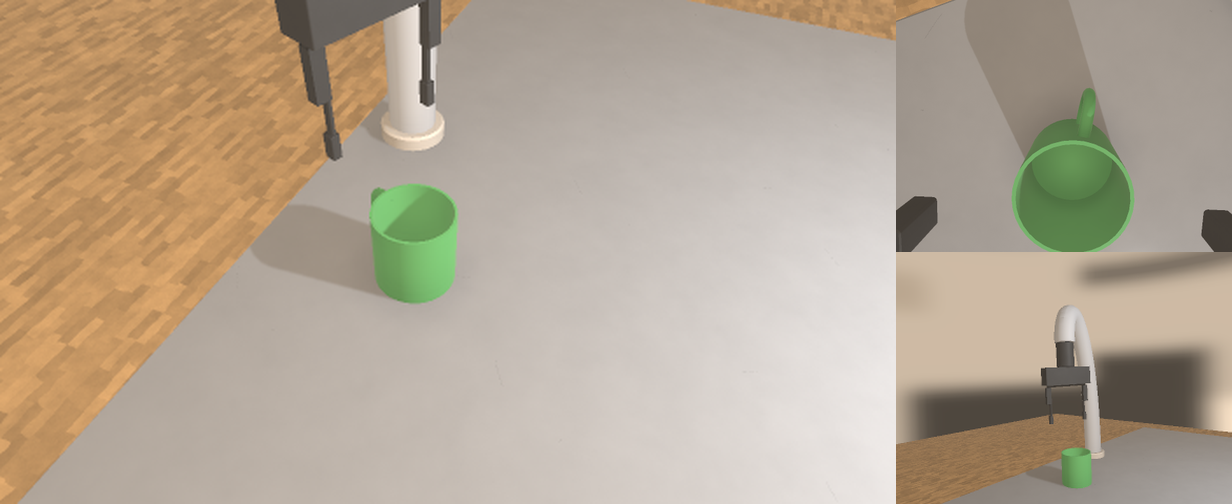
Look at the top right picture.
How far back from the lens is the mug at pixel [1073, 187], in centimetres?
30.4 centimetres
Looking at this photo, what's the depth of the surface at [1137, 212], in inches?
12.3 inches
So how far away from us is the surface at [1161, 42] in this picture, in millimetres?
277 millimetres
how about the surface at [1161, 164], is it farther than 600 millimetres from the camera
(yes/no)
no
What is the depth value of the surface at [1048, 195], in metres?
0.298 metres
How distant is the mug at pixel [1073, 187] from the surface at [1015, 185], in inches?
4.2 inches
